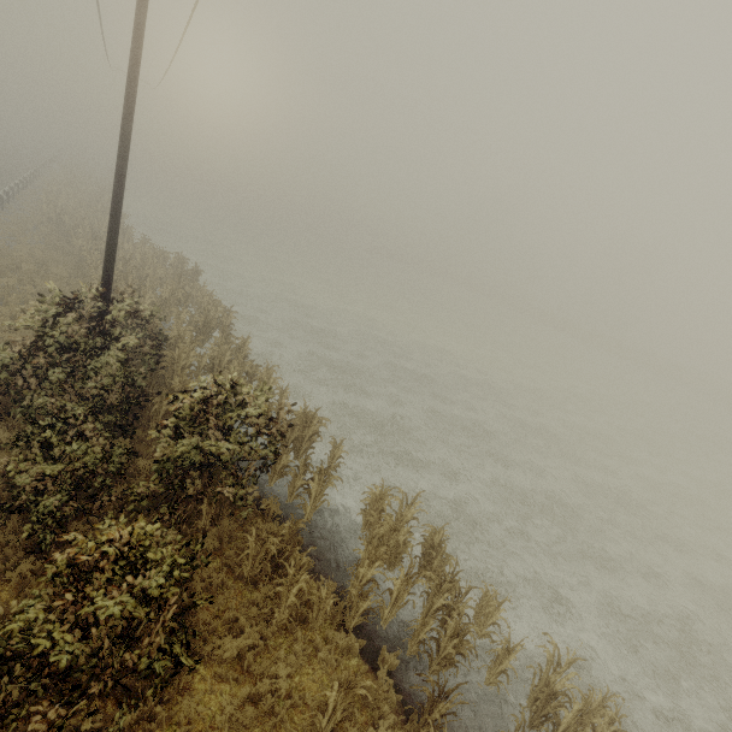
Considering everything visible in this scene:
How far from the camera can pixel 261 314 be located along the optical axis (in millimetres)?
24101

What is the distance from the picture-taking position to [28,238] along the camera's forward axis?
68.7ft

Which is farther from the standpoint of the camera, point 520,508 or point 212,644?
point 520,508

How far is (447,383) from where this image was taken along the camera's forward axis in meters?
23.4

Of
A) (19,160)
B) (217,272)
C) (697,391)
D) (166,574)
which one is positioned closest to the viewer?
(166,574)

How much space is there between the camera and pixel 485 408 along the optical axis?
21.8 meters

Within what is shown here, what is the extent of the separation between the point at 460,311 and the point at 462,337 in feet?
47.5

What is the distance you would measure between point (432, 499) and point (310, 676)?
693 cm

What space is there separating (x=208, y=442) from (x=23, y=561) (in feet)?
11.4

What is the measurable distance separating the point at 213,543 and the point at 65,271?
17.3 meters

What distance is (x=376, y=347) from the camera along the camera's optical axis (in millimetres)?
25366

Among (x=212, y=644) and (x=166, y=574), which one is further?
(x=212, y=644)

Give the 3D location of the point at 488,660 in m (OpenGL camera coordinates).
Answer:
(2.73, -6.53, -8.67)

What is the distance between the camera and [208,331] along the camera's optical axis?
56.0 feet

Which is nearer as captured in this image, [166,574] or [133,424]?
[166,574]

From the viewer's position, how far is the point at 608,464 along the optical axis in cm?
2045

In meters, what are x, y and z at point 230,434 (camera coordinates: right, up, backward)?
(-3.27, -1.64, -9.40)

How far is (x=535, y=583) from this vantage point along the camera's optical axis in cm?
1121

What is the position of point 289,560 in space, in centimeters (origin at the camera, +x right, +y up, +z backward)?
(-163, -417, -837)

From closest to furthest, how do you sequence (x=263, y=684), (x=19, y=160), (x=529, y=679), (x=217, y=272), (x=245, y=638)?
(x=263, y=684), (x=245, y=638), (x=529, y=679), (x=217, y=272), (x=19, y=160)
